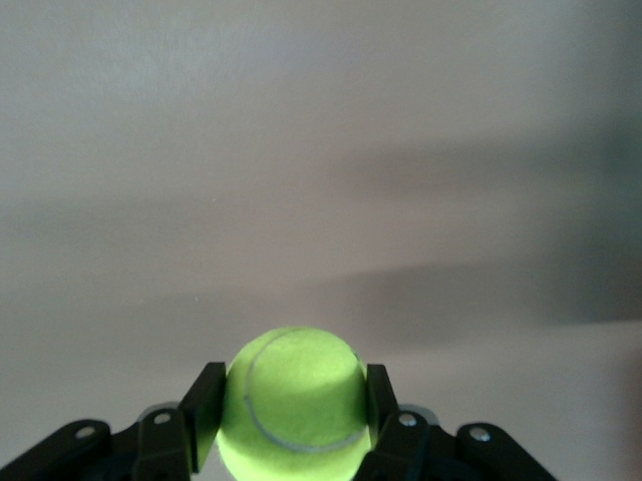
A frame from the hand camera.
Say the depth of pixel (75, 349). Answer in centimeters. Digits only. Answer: 26.6
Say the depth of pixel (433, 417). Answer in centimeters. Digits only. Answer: 26.9
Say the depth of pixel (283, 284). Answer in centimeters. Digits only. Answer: 24.9
